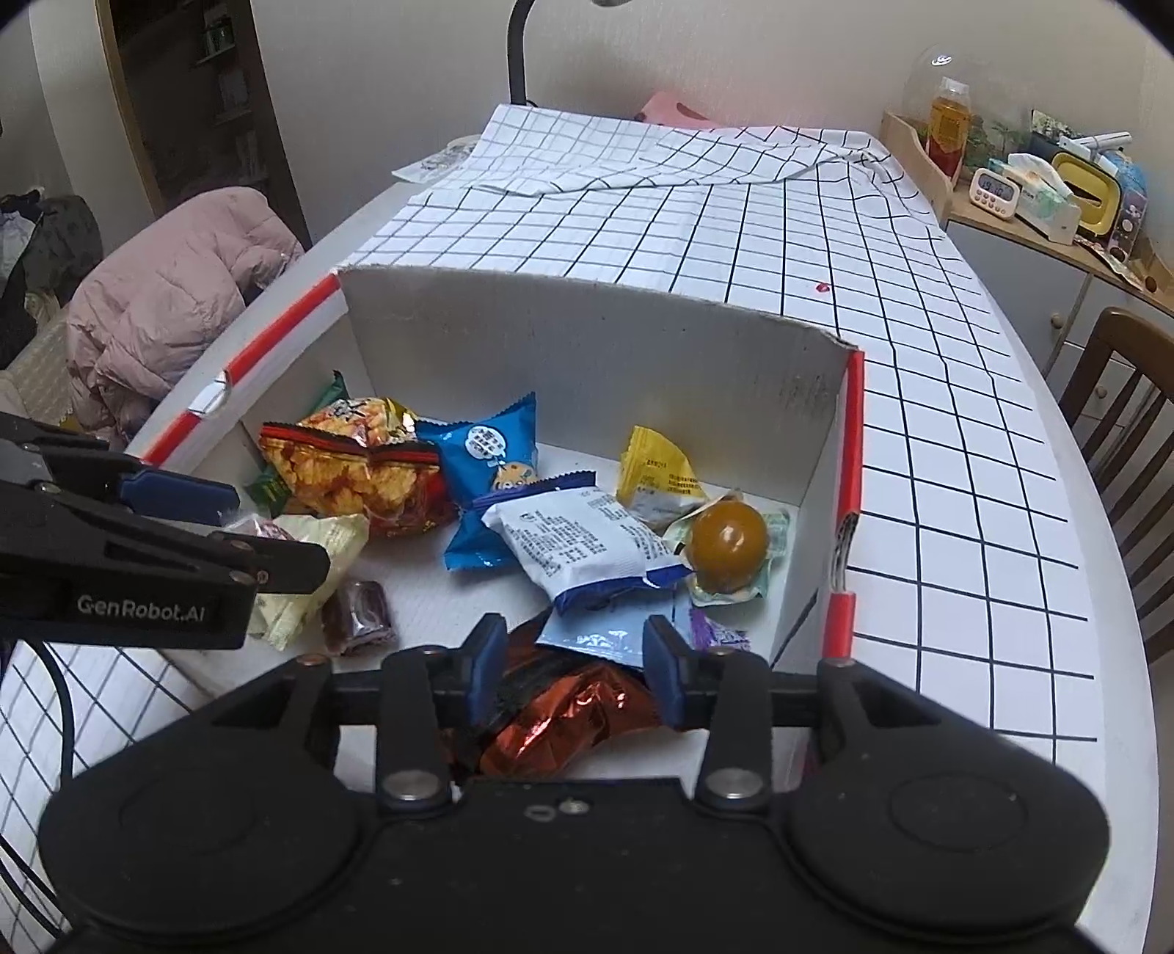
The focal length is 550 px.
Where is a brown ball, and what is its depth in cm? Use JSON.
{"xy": [727, 538], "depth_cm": 23.9}
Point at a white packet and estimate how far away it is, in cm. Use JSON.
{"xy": [577, 541], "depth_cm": 21.9}
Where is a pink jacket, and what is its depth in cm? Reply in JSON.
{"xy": [161, 299], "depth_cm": 72.1}
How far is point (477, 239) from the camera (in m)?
0.52
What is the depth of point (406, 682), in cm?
8.4
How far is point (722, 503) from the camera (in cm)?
25.2
